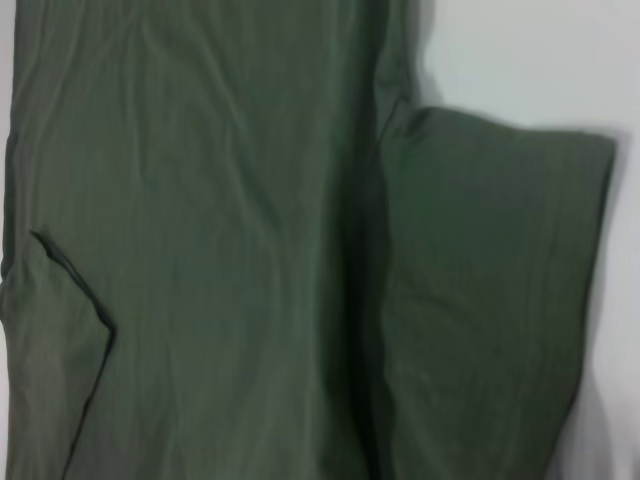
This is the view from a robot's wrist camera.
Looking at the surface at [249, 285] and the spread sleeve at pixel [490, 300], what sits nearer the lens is the spread sleeve at pixel [490, 300].
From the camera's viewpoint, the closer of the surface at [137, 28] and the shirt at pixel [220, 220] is the shirt at pixel [220, 220].
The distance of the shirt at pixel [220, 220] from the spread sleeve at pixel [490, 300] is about 180 millimeters.
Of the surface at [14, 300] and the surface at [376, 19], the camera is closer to the surface at [376, 19].
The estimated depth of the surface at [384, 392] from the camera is 251 millimeters.
